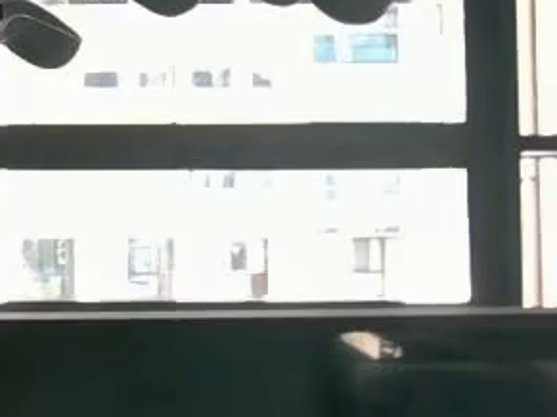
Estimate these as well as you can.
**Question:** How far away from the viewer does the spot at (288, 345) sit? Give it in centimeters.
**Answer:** 36.0

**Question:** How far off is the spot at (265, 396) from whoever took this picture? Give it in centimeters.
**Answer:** 35.6

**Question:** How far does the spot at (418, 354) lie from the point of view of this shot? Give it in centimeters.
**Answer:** 36.6

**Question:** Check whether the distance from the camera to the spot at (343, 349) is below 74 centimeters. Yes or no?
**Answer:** yes

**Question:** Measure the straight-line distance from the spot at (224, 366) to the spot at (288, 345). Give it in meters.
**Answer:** 0.029

